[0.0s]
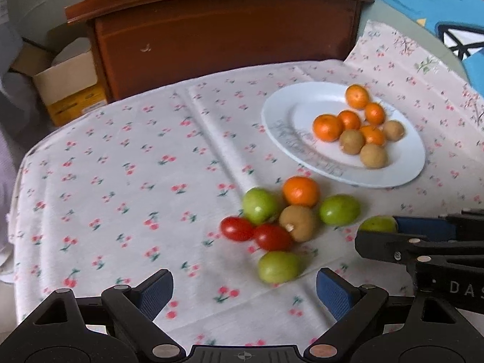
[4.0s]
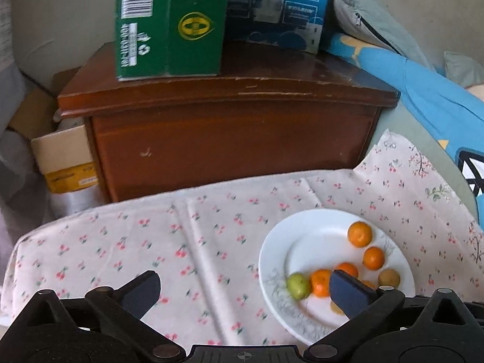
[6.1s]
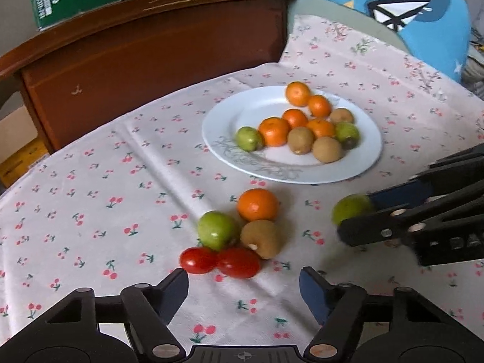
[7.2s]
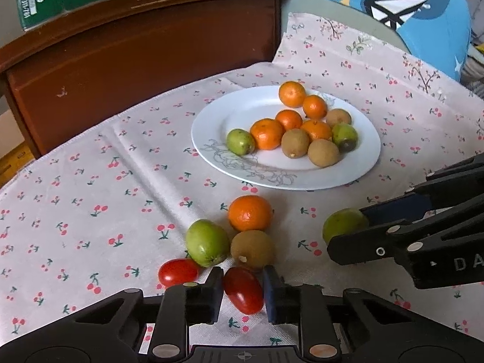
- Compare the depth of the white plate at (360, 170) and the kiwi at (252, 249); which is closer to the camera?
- The kiwi
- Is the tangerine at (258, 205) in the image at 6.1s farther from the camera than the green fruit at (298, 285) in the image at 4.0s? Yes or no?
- No
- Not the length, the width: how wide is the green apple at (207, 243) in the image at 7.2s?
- Roughly 3.2 centimetres
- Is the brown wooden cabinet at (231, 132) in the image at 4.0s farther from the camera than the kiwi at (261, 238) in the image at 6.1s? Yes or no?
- Yes
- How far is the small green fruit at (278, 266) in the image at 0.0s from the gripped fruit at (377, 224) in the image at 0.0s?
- Roughly 7.7 centimetres
